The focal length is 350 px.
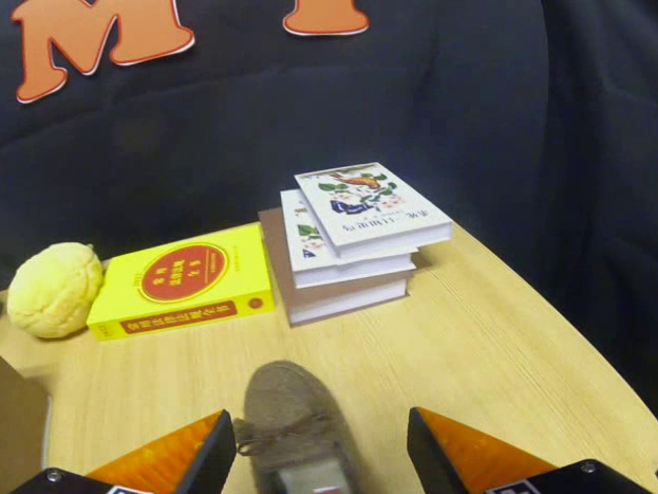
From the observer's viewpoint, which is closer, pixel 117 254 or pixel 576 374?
pixel 576 374

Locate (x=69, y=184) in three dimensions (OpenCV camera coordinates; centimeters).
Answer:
(-51.1, -15.6, 53.7)

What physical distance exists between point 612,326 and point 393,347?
2.118 feet

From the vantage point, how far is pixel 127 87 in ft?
1.567

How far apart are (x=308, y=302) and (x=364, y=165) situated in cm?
34.3

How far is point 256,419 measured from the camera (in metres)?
0.231

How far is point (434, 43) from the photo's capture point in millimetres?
567

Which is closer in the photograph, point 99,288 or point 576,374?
point 576,374

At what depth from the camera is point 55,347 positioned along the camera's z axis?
1.228 feet

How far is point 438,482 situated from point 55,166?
0.765m

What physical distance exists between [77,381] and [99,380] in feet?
0.123

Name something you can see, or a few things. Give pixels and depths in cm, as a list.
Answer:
- brown moccasin shoe [304, 458]: 19.3 cm

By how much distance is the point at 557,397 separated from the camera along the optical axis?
276 millimetres

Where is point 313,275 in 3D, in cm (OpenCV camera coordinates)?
(-1.9, 3.9, 41.2)

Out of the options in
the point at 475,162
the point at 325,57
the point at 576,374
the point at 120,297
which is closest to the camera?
the point at 576,374

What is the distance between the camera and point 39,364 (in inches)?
13.36

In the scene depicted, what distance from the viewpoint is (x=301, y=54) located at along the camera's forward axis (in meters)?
0.536

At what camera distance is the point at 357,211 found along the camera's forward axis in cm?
45.9
